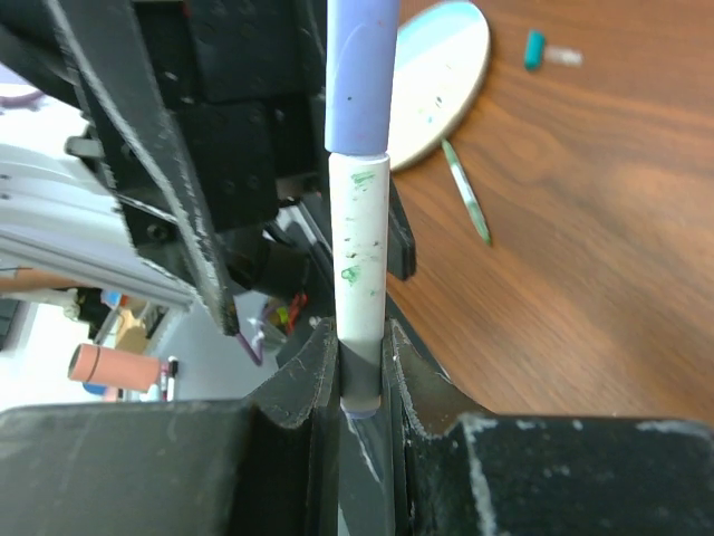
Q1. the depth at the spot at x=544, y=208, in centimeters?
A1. About 32 centimeters from the camera.

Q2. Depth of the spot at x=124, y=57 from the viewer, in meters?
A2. That's 0.12 meters.

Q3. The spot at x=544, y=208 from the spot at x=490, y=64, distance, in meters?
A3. Around 0.18 meters, point to point.

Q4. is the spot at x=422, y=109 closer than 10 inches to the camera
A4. No

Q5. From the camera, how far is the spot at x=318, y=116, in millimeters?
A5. 171 millimeters.

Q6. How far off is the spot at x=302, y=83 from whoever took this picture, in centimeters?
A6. Approximately 17 centimeters.

